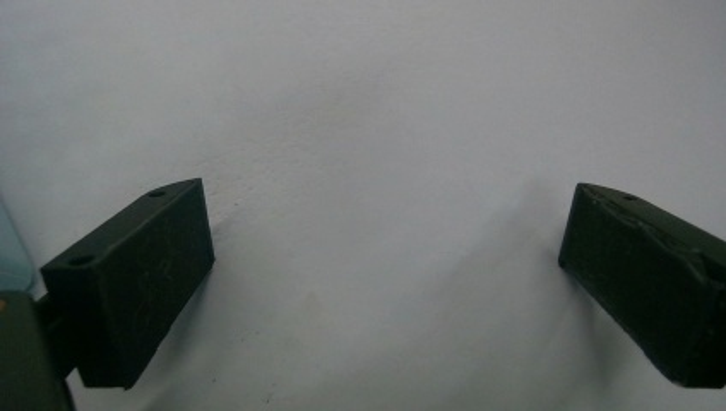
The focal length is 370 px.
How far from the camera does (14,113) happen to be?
0.376 feet

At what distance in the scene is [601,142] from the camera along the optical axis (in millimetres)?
118

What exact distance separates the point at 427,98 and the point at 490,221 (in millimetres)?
46

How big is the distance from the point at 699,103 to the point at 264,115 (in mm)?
147

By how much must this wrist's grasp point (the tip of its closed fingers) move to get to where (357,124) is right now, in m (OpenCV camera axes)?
(-0.012, -0.028, 0.005)

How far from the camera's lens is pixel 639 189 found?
0.111m

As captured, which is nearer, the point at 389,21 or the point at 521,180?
the point at 521,180

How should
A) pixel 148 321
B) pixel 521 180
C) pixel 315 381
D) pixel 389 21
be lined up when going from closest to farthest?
pixel 148 321 → pixel 315 381 → pixel 521 180 → pixel 389 21

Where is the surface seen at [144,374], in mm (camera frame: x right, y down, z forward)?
(-51, 39, 86)

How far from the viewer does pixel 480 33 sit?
137mm

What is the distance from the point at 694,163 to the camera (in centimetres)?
11.6

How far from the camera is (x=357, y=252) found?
0.099 m

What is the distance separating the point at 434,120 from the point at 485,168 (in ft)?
0.074

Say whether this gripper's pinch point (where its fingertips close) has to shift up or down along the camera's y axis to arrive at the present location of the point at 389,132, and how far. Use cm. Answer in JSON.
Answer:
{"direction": "up", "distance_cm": 2.5}

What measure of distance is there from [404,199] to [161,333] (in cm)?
6.7

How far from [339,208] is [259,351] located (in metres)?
0.042

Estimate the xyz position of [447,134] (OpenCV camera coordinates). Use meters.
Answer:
(0.026, -0.022, 0.117)

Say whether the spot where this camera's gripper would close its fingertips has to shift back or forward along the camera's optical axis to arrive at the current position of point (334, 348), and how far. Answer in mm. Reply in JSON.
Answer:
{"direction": "back", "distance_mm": 22}

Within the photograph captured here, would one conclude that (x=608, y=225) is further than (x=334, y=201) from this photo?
No

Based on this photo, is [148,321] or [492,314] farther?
[492,314]

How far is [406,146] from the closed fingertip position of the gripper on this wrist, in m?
0.021

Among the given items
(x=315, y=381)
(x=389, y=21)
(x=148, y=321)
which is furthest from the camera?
(x=389, y=21)

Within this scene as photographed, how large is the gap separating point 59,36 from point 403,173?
0.128 meters

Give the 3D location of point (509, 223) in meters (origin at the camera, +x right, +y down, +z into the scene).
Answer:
(0.041, 0.005, 0.105)

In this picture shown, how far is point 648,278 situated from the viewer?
6.4cm

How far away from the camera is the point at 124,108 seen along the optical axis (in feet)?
0.382

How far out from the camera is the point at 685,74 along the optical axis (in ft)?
0.433
